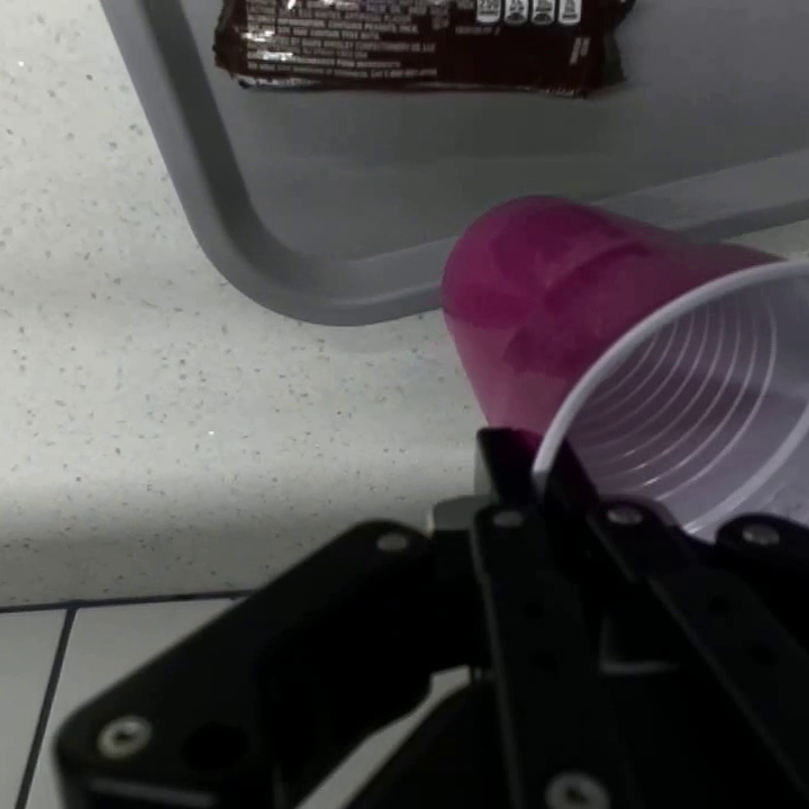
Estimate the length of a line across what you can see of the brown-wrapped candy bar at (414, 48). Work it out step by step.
True span ≈ 12.5 cm
Edge pixels: (215, 48), (617, 48)
Apparent span = 617 − 215 = 402 px
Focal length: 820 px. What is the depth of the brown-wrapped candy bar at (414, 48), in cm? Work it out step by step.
Distance = focal length × true span / apparent span = 820 × 12.5 / 402 = 25.5 cm
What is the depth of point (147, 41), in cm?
25.0
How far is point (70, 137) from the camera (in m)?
0.283
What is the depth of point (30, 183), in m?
0.292
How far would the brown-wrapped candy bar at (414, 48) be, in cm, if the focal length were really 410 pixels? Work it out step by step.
Distance = focal length × true span / apparent span = 410 × 12.5 / 402 = 12.7 cm
